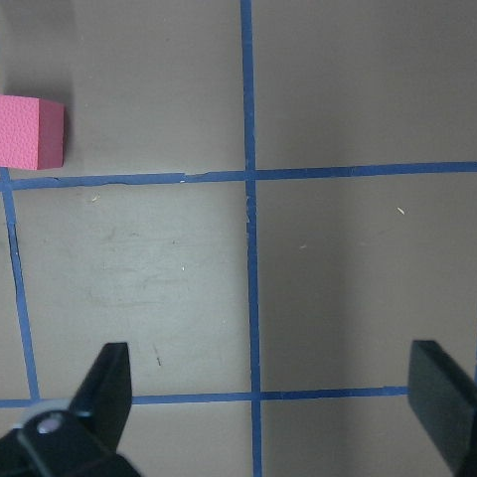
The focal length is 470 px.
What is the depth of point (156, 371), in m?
0.50
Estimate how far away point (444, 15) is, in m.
0.42
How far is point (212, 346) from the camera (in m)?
0.49
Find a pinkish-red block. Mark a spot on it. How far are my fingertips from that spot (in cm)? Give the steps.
Where the fingertips would meet: pixel (269, 349), depth ≈ 15.9 cm
Pinkish-red block: pixel (12, 130), depth ≈ 38.4 cm
Forward = object depth - fingertip depth = 38.4 - 15.9 = 22.5 cm
Right of the fingertips ≈ -19.6 cm
Down from the fingertips ≈ -12.7 cm
Straight-line distance = √(forward² + right² + down²) = √(22.5² + (-19.6)² + (-12.7)²) = 32.4 cm
